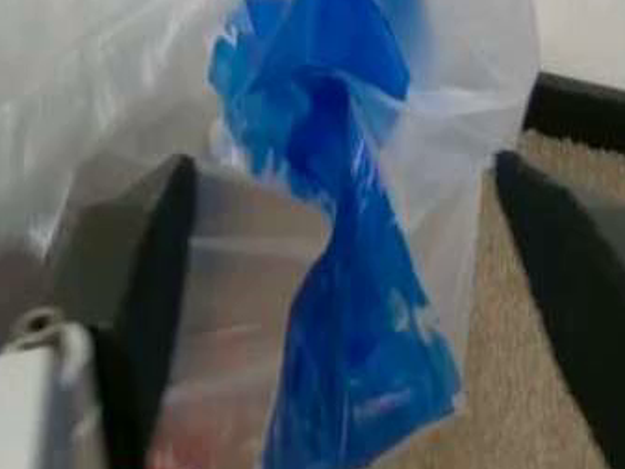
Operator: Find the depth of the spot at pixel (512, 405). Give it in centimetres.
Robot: roughly 43.7 centimetres
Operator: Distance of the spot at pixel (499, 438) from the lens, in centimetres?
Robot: roughly 42.7 centimetres
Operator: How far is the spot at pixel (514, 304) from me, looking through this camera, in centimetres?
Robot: roughly 47.2 centimetres
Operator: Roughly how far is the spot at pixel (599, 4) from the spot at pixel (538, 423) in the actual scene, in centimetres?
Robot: roughly 23.8 centimetres
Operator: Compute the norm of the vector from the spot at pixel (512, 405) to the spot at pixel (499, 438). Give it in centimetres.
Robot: roughly 2.2 centimetres
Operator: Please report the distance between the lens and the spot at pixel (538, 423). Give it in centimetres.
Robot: roughly 43.3 centimetres
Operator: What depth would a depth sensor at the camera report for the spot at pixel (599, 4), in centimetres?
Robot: roughly 45.7 centimetres
